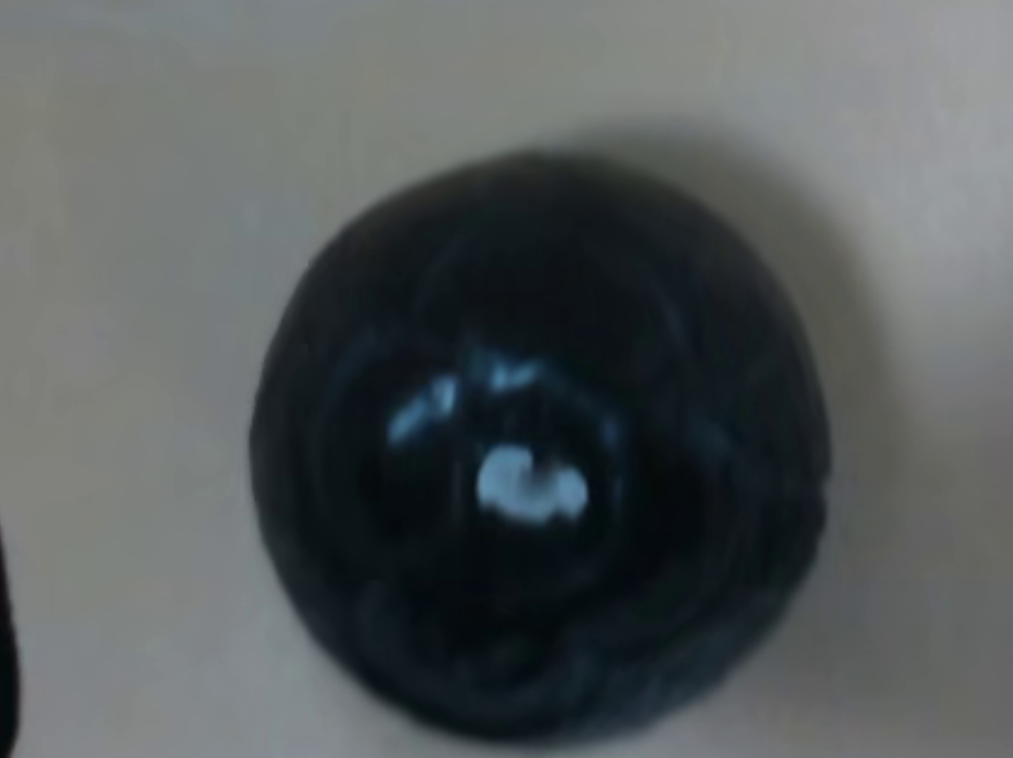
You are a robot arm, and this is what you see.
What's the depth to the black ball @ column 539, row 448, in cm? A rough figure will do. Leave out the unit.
14

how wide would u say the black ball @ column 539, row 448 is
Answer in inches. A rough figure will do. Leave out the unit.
2

